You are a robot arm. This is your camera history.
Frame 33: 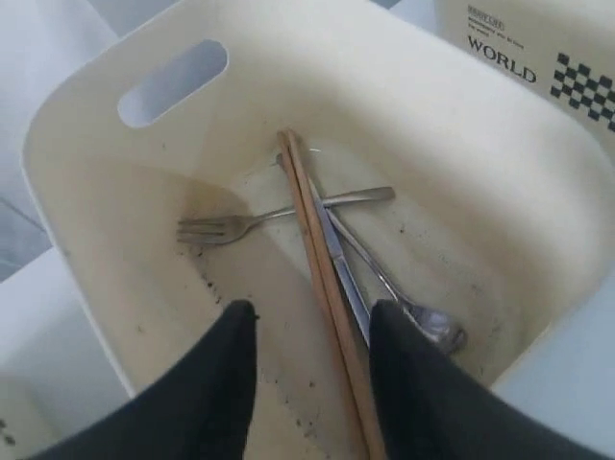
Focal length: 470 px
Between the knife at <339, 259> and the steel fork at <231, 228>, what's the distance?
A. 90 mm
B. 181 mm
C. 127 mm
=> A.
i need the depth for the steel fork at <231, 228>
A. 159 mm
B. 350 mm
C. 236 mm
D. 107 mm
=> B.
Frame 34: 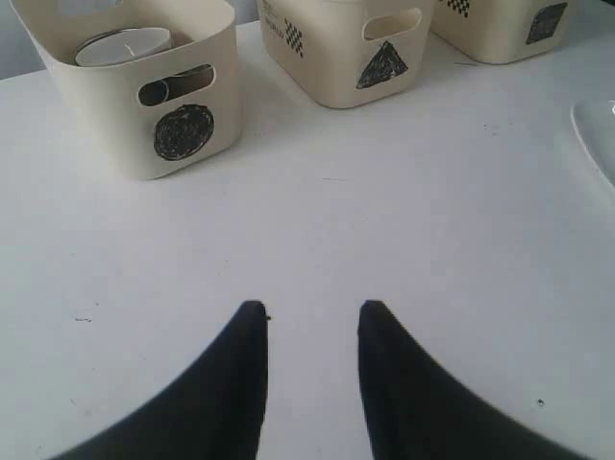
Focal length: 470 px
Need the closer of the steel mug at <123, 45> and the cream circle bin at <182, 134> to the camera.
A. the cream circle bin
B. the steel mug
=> A.
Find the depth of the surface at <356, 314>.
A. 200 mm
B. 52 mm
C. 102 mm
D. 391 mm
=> D.
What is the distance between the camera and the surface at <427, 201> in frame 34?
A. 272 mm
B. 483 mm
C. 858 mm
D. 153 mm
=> B.
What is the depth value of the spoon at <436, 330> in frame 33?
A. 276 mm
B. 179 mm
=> A.
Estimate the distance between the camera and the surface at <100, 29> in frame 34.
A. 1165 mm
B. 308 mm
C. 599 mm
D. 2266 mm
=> C.
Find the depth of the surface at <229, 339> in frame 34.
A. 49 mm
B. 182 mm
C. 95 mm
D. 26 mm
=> C.
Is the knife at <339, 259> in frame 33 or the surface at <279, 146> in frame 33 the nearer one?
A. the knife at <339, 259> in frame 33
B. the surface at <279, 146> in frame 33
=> A.
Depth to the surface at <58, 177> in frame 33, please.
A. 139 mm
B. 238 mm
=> B.
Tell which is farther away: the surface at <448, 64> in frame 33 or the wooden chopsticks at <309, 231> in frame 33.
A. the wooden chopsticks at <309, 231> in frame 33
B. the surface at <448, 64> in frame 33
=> A.
